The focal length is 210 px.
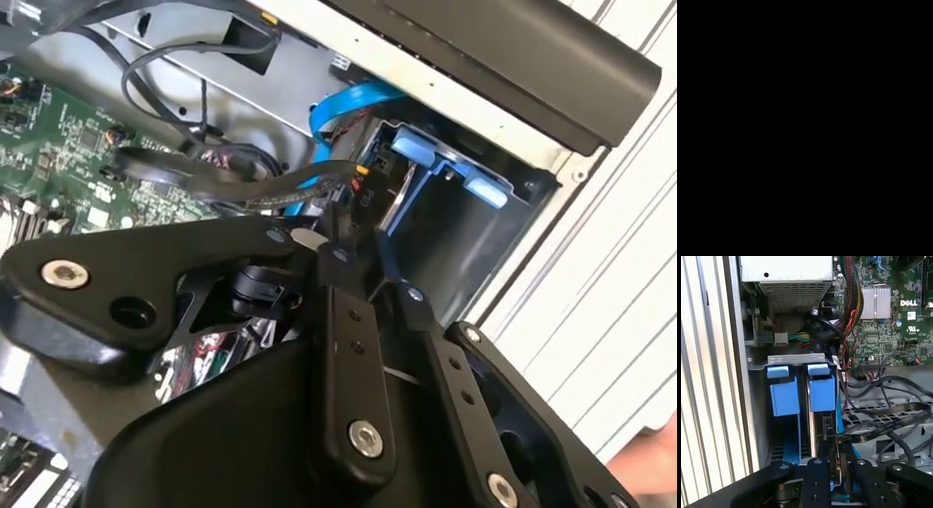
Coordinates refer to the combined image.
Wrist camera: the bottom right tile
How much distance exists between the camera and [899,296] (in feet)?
0.97

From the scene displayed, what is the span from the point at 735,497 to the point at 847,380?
0.26 m

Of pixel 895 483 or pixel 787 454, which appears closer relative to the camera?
pixel 895 483

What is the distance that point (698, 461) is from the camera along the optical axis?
1.041ft

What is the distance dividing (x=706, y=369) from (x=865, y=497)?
282 millimetres

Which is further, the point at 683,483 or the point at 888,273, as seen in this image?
the point at 683,483

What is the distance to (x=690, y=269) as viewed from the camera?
0.912ft

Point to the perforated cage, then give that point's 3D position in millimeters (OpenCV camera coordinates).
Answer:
(796, 296), at (-9, -76, 186)

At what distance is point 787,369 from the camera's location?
16.2 cm

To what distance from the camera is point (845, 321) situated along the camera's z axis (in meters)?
0.24

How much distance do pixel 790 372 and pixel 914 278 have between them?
25.3 centimetres

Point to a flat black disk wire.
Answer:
(891, 426)

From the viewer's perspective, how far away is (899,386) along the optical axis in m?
0.33

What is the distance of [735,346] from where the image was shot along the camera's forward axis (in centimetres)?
14.6

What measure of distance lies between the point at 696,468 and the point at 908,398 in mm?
351

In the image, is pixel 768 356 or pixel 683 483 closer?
pixel 768 356

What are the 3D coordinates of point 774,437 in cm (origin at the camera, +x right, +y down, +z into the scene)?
(-4.2, 7.2, 26.7)

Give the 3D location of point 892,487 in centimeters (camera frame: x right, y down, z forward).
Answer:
(3.8, 4.7, 8.9)

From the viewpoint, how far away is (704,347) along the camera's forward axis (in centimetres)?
29.3
